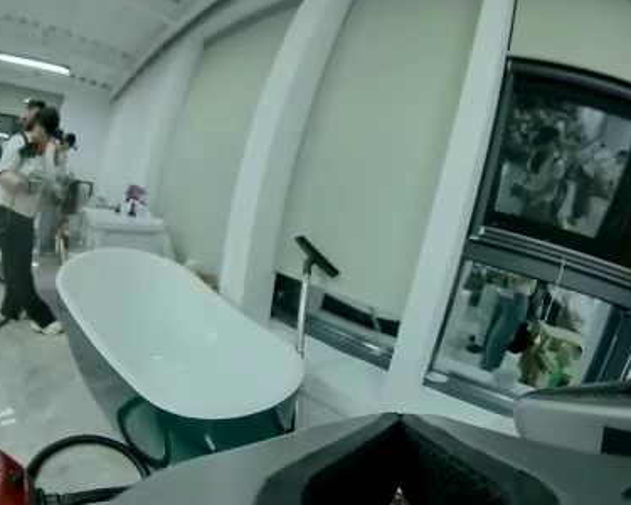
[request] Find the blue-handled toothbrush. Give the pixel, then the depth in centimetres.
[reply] I can't see the blue-handled toothbrush here.
[request] Depth reading at the surface at (519, 130) (centimetres)? Use a full sentence.
[reply] The surface at (519, 130) appears at a camera distance of 78.1 cm.
[request] distance camera the surface at (466, 140)
In centimetres, please. Use a full sentence.
[reply] The surface at (466, 140) has a depth from the camera of 64.9 cm.
[request] Can you see a white bathtub?
[reply] Yes
